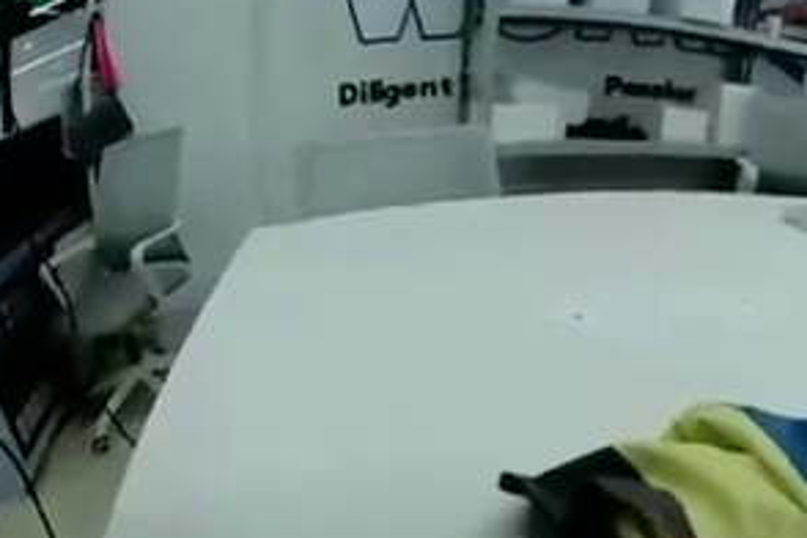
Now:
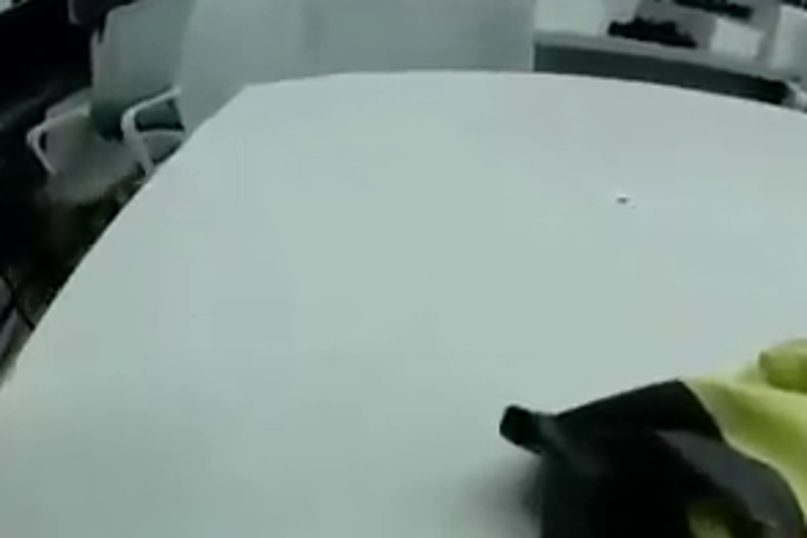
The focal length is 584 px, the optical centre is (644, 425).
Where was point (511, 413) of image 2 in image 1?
[505, 477]
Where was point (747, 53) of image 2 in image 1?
[697, 136]
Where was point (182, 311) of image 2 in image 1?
[259, 432]
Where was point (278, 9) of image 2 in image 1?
[258, 140]
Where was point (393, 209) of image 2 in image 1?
[404, 344]
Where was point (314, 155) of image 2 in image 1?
[330, 299]
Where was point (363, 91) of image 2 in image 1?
[357, 233]
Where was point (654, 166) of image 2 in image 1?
[604, 278]
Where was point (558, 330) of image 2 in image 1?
[535, 424]
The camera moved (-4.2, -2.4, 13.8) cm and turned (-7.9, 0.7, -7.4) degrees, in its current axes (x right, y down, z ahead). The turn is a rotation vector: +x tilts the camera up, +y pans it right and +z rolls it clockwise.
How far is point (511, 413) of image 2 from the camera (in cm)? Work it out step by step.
Same point in image 1: (505, 477)
Lens distortion: small
With the camera's turn undone = (505, 477) rotated by (7.9, -0.7, 7.4) degrees = (497, 378)
Disparity in y = 378 - 413 = -35 px
Pixels from centre = 378 - 425 = -47 px
Depth = (focal length × move down - pixels from centre × move ahead) / disparity = (584 × (-2.4) - (-47) × 13.8) / (-35) = (-1401.6 - (-648.6)) / (-35) = -753 / (-35) = 21.5 cm
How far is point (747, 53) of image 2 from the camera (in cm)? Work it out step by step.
Same point in image 1: (697, 136)
Lens distortion: too large to triangulate
Depth ≈ 207.0 cm
